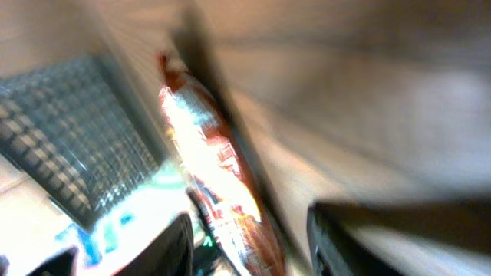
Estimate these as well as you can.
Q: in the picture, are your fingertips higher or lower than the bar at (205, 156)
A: lower
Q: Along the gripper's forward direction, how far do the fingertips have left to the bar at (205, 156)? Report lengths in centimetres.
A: about 3.1 centimetres
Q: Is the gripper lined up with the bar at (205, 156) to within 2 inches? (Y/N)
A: Y
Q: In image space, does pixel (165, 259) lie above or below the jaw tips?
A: below
